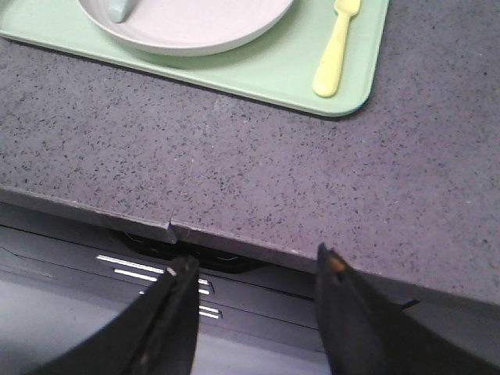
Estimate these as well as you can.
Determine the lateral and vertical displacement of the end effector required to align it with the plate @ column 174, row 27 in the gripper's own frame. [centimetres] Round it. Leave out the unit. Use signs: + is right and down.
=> -8, -8
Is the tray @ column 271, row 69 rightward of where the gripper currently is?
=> Yep.
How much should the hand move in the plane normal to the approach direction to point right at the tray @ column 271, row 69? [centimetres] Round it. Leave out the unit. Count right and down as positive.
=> 2, -4
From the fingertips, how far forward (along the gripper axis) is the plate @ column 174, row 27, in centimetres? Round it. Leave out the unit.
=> 31
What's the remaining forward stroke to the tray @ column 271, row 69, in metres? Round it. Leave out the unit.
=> 0.28
